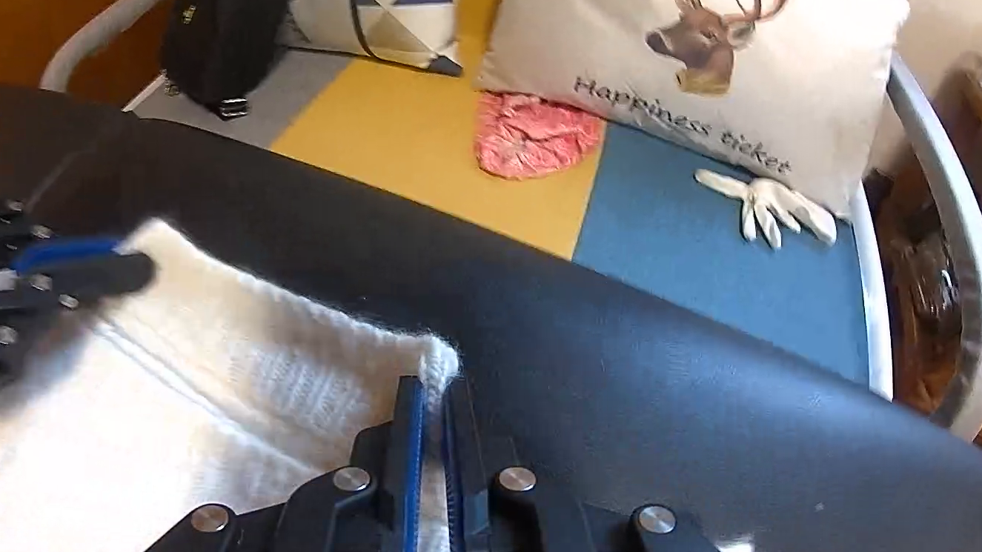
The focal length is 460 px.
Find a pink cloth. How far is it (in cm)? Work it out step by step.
Pixel: (525, 135)
Endpoints: (476, 131), (595, 146)
Size in pixels = sqrt((595 - 476)^2 + (146 - 131)^2) = 120 px
True size ≈ 13.7 cm
Depth = focal length * true size / size in pixels = 460 * 13.7 / 120 = 52.5 cm
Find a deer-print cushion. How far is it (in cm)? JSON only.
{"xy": [669, 14], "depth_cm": 36.7}
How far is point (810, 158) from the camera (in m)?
0.375
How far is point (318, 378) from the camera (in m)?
0.145
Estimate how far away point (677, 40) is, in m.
0.378
